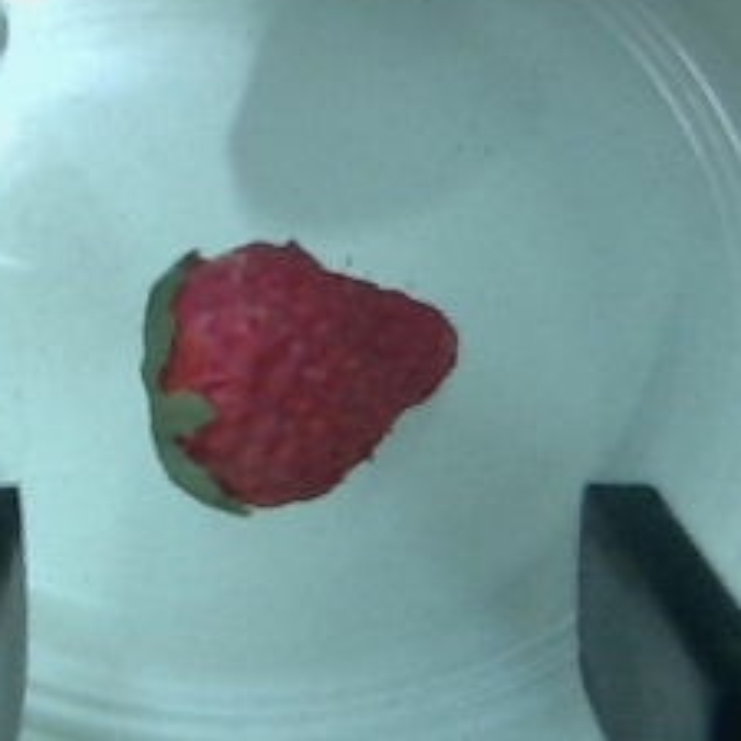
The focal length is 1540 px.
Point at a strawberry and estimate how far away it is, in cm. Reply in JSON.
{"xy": [288, 367], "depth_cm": 19.7}
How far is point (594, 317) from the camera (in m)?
0.210
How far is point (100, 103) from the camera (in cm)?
20.2
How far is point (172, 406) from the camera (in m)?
0.203
